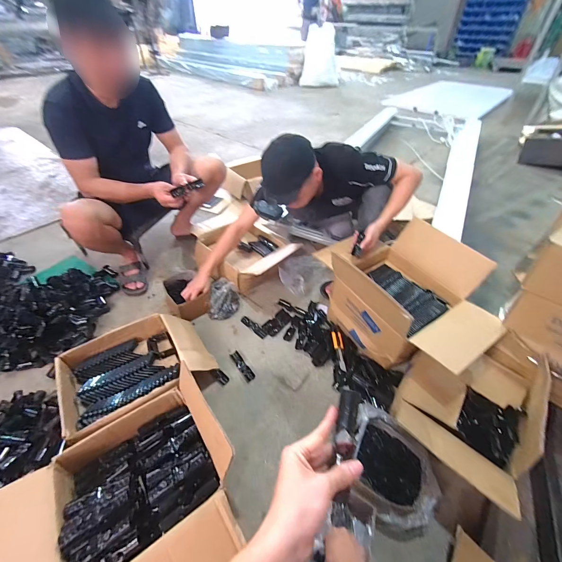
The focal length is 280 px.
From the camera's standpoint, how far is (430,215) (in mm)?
1324

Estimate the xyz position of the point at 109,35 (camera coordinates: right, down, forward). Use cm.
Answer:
(-54.6, -77.9, 88.5)

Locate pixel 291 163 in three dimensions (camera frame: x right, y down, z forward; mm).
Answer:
(34, -371, 882)

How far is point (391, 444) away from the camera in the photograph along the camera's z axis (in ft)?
2.504

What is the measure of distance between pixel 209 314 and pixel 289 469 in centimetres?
86.1

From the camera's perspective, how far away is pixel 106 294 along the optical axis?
1199 mm

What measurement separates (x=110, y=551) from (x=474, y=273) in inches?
43.74

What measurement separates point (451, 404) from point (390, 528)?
1.119ft

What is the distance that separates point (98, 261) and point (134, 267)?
28.6 cm

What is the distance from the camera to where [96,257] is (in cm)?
143.1

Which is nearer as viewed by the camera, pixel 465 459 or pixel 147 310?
pixel 465 459

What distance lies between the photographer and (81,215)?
36.49 inches

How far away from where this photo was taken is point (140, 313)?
1146 millimetres

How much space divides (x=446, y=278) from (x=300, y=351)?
551 millimetres

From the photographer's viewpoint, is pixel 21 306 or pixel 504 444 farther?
pixel 21 306

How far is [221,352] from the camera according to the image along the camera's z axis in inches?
39.76

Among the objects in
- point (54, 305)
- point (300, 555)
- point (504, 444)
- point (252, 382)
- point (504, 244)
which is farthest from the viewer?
point (504, 244)

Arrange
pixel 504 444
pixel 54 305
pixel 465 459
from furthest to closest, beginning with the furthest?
1. pixel 54 305
2. pixel 504 444
3. pixel 465 459

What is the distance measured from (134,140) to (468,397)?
1484mm

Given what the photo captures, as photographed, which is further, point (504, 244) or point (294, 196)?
point (504, 244)

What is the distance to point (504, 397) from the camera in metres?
0.835

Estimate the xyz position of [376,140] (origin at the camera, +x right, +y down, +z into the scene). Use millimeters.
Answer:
(862, -1269, 2520)

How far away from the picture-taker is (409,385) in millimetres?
797
